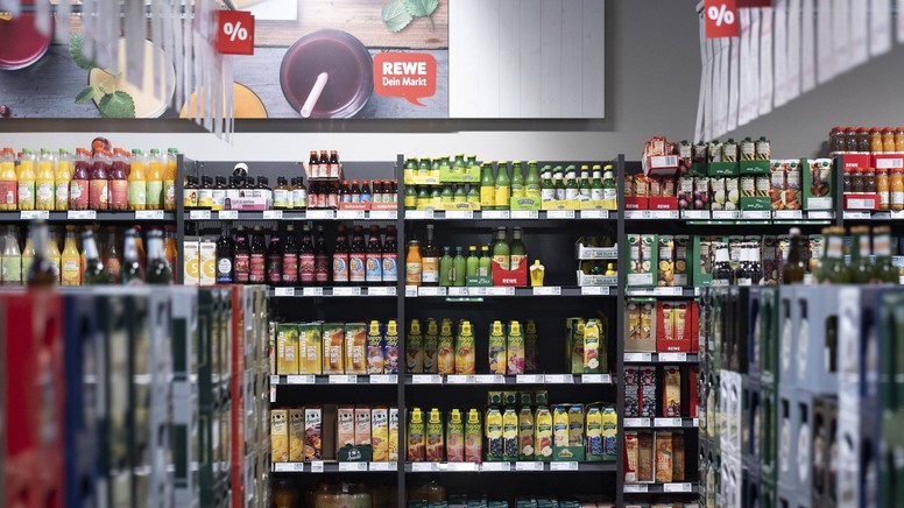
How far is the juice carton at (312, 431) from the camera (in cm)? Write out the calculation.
Edge pixels: (312, 407), (312, 461)
Physical size ~ 31.4 cm
Apparent size = 461 - 407 = 54 px
Focal length ~ 1030 px
Depth = focal length * physical size / apparent size = 1030 * 31.4 / 54 = 598.9 cm
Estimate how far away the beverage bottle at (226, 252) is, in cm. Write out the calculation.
Edge pixels: (224, 227), (224, 283)
Physical size ~ 31.9 cm
Apparent size = 283 - 227 = 56 px
Depth = focal length * physical size / apparent size = 1030 * 31.9 / 56 = 586.7 cm
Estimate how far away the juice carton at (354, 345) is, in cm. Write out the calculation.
Edge pixels: (356, 322), (356, 374)
Physical size ~ 29.5 cm
Apparent size = 374 - 322 = 52 px
Depth = focal length * physical size / apparent size = 1030 * 29.5 / 52 = 584.3 cm
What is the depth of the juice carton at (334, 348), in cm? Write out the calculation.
Edge pixels: (333, 323), (333, 374)
Physical size ~ 29.2 cm
Apparent size = 374 - 323 = 51 px
Depth = focal length * physical size / apparent size = 1030 * 29.2 / 51 = 589.7 cm
